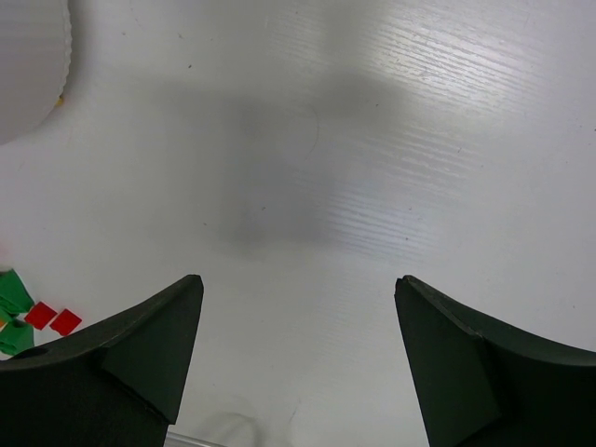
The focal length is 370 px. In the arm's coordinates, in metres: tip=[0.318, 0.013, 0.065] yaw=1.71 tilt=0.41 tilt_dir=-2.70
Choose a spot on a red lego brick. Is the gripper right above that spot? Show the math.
Red lego brick: at (40, 316)
Going straight down, the gripper lands at: (316, 202)
Error right in the picture: about -0.217 m
Error up in the picture: about -0.104 m
Picture right, in the arm's axes = (cos(yaw), sin(yaw)) = (cos(1.71), sin(1.71)) = (-0.139, 0.990)
Picture up, in the arm's axes = (-sin(yaw), cos(yaw)) = (-0.990, -0.139)
Move = error right * picture right + error up * picture up = -0.217 * (-0.139, 0.990) + (-0.104) * (-0.990, -0.139) = (0.133, -0.200) m
Target = tip + move = (0.318, 0.013) + (0.133, -0.200) = (0.451, -0.187) m
Distance to move = sqrt(0.133^2 + (-0.200)^2) = 0.240 m
Lined up (within 0.02 m)? 0.240 >= 0.02, so no
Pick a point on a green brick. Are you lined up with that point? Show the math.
Green brick: at (15, 300)
Going straight down, the gripper lands at: (316, 202)
Error right in the picture: about -0.227 m
Error up in the picture: about -0.086 m
Picture right, in the arm's axes = (cos(yaw), sin(yaw)) = (cos(1.71), sin(1.71)) = (-0.139, 0.990)
Picture up, in the arm's axes = (-sin(yaw), cos(yaw)) = (-0.990, -0.139)
Move = error right * picture right + error up * picture up = -0.227 * (-0.139, 0.990) + (-0.086) * (-0.990, -0.139) = (0.117, -0.213) m
Target = tip + move = (0.318, 0.013) + (0.117, -0.213) = (0.435, -0.200) m
Distance to move = sqrt(0.117^2 + (-0.213)^2) = 0.243 m
Lined up (within 0.02 m)? 0.243 >= 0.02, so no
